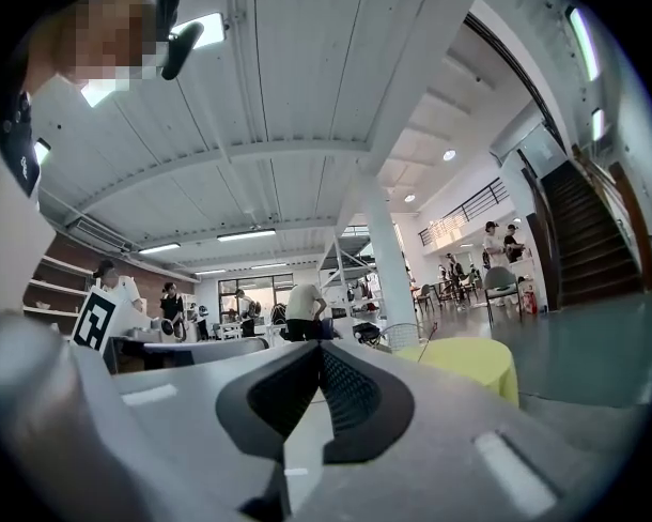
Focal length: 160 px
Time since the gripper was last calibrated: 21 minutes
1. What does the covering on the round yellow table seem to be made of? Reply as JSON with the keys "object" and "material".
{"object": "table covering", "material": "fabric"}
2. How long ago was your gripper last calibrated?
Your gripper was last calibrated 21 minutes ago.
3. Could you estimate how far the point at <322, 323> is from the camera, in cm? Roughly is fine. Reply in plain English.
Close to 257 cm.
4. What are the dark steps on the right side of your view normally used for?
Walking between floors
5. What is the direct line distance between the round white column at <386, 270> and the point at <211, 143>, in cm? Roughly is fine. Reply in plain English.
Close to 240 cm.
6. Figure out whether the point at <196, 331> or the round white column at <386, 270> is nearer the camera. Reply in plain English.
Should be the round white column at <386, 270>.
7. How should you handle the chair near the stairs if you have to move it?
Grip it firmly by its frame and lift it rather than dragging it, keeping clear of the people nearby.
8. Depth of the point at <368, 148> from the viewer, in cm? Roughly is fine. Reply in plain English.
Roughly 168 cm from the viewpoint.
